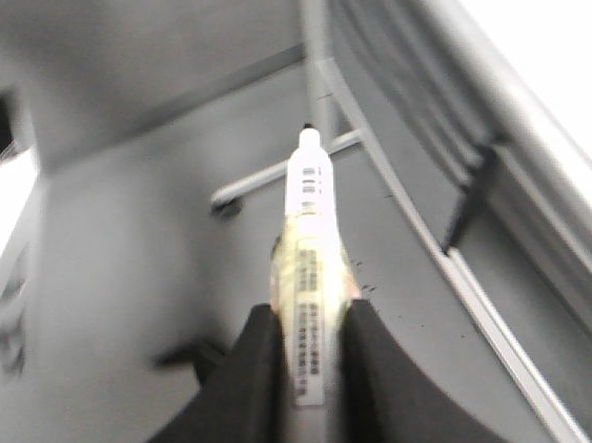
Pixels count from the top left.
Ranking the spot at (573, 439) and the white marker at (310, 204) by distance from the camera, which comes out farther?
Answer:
spot at (573, 439)
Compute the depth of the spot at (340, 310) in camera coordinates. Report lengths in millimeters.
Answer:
109
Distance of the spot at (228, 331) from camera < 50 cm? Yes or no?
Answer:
No
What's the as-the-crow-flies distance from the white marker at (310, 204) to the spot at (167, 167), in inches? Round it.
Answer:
50
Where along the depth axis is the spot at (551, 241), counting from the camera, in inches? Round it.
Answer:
17
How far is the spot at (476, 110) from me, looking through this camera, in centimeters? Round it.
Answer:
44
